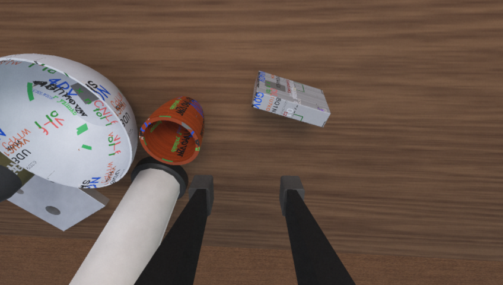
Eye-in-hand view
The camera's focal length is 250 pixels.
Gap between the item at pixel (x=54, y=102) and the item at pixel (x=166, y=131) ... 0.2 inches
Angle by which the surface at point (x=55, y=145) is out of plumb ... 29 degrees
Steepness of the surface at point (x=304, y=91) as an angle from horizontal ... 90 degrees
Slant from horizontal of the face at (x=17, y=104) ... 61 degrees
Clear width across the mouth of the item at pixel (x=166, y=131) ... 2.4 inches
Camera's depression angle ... 53 degrees
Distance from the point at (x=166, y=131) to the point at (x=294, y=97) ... 6.9 inches
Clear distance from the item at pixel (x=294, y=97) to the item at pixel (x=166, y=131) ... 2.7 inches
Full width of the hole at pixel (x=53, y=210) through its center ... 1.1 inches
